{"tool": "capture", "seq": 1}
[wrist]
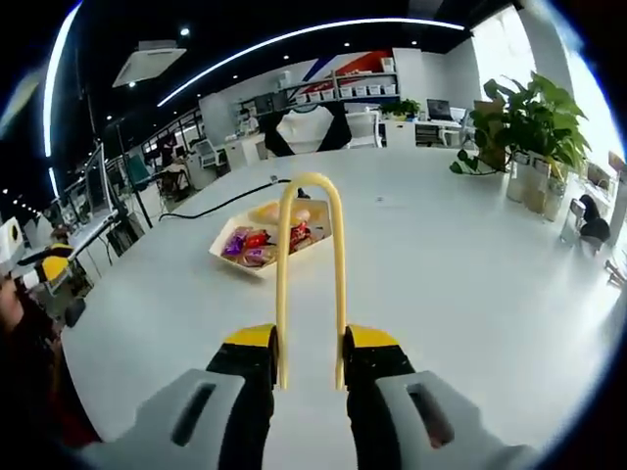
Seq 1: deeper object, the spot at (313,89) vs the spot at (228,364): spot at (313,89)
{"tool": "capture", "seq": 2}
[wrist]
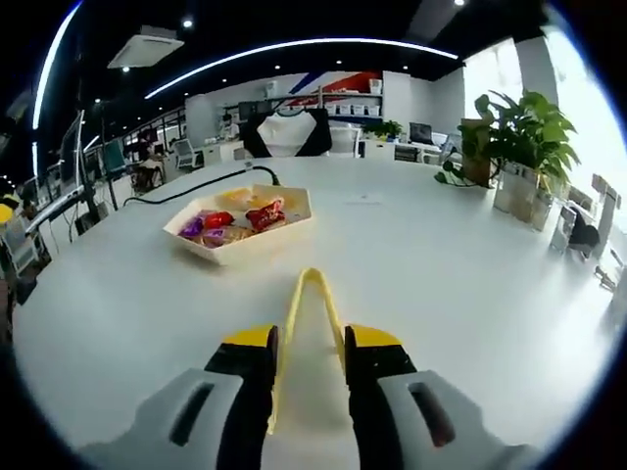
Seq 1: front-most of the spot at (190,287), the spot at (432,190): spot at (190,287)
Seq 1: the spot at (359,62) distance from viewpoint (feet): 11.2
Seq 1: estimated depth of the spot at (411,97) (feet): 11.0
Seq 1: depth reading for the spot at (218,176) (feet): 12.1
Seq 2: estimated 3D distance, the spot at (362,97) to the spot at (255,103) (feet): 8.0
